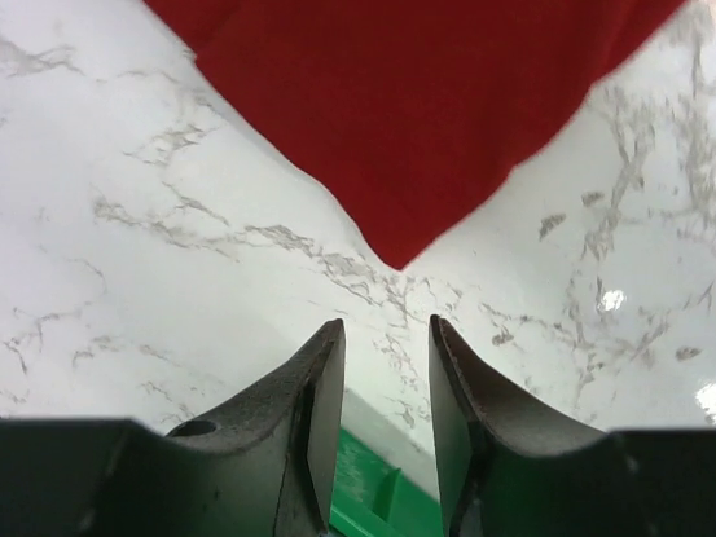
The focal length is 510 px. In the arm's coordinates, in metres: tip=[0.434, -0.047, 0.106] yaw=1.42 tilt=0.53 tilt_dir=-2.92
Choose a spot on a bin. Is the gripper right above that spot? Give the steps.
Bin: pixel (370, 498)
Where the gripper would land: (428, 234)
Offset right in the image ≈ -0.024 m
Offset up in the image ≈ -0.140 m
Image right, in the arm's axes = (cos(yaw), sin(yaw)) = (cos(1.42), sin(1.42)) = (0.150, 0.989)
Image up, in the arm's axes = (-sin(yaw), cos(yaw)) = (-0.989, 0.150)
Move = offset right × image right + offset up × image up = -0.024 × (0.150, 0.989) + (-0.140) × (-0.989, 0.150) = (0.135, -0.045) m
Goal = tip + move = (0.434, -0.047) + (0.135, -0.045) = (0.569, -0.092) m
Length of the move = √(0.135² + (-0.045)²) = 0.142 m
Lined up (within 0.02 m)? 0.142 ≥ 0.02, so no
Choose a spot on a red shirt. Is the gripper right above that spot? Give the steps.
Red shirt: pixel (408, 96)
Where the gripper would land: (428, 234)
Offset right in the image ≈ -0.009 m
Offset up in the image ≈ 0.059 m
Image right, in the arm's axes = (cos(yaw), sin(yaw)) = (cos(1.42), sin(1.42)) = (0.150, 0.989)
Image up, in the arm's axes = (-sin(yaw), cos(yaw)) = (-0.989, 0.150)
Move = offset right × image right + offset up × image up = -0.009 × (0.150, 0.989) + 0.059 × (-0.989, 0.150) = (-0.060, 0.000) m
Goal = tip + move = (0.434, -0.047) + (-0.060, 0.000) = (0.374, -0.047) m
Length of the move = √((-0.060)² + 0.000²) = 0.060 m
Lined up (within 0.02 m)? 0.060 ≥ 0.02, so no
